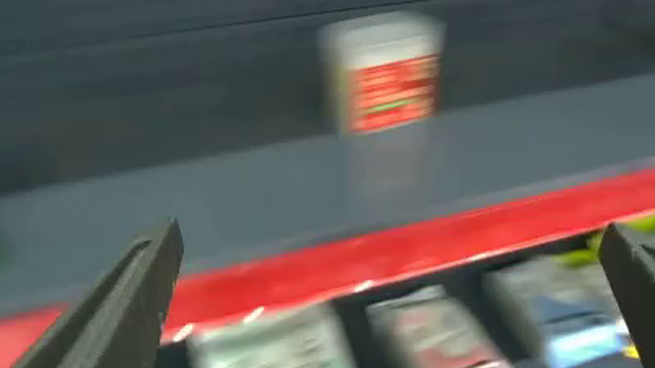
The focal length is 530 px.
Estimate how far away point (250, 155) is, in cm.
47.6
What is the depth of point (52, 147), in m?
0.505
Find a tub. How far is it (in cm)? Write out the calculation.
Pixel: (383, 72)
Edge pixels: (378, 15), (397, 126)
Apparent size = sqrt((397 - 378)^2 + (126 - 15)^2) = 113 px
True size: about 10.1 cm
Depth = focal length * true size / apparent size = 530 * 10.1 / 113 = 47.4 cm
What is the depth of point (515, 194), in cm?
41.1
